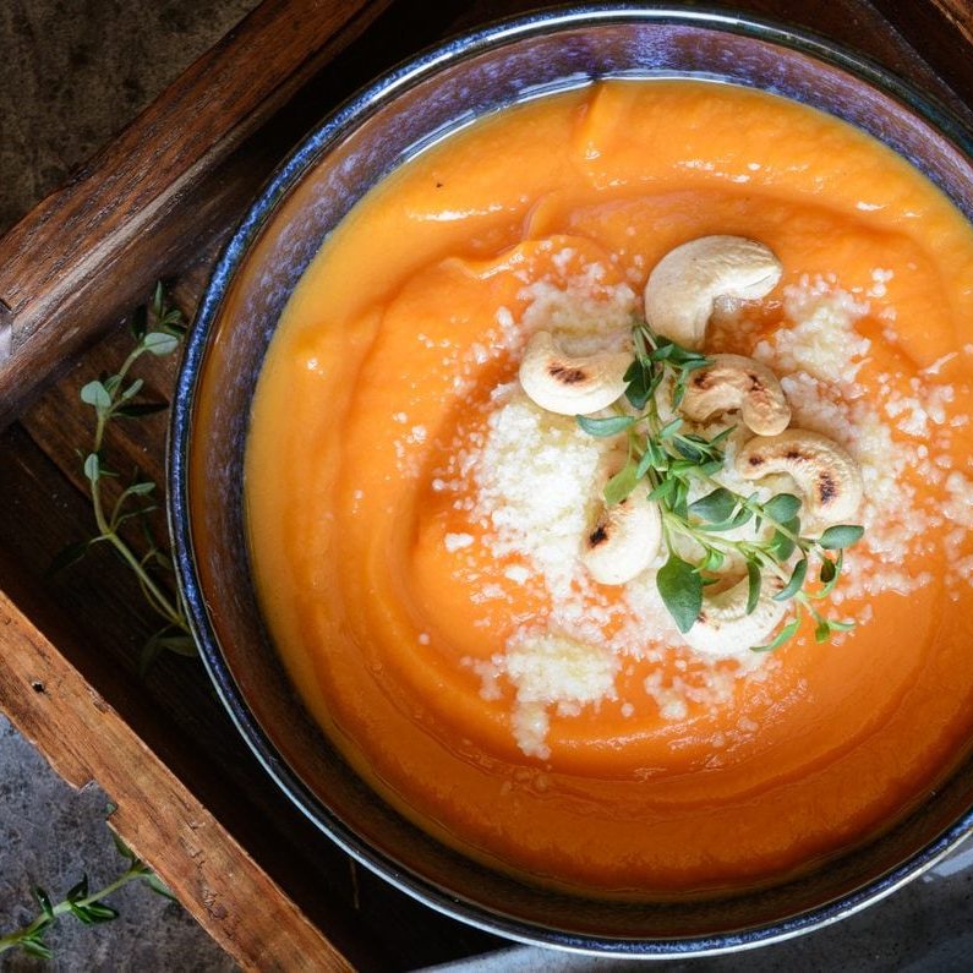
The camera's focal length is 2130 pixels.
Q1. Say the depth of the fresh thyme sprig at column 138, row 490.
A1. 41.5 centimetres

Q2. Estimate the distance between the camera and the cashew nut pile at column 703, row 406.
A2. 38.5 centimetres

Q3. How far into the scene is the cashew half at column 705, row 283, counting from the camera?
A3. 37.9 centimetres

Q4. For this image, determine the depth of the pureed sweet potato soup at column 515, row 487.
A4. 39.0 centimetres

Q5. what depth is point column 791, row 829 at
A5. 40.0 centimetres

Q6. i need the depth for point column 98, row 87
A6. 50.5 centimetres

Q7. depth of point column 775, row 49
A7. 39.1 centimetres

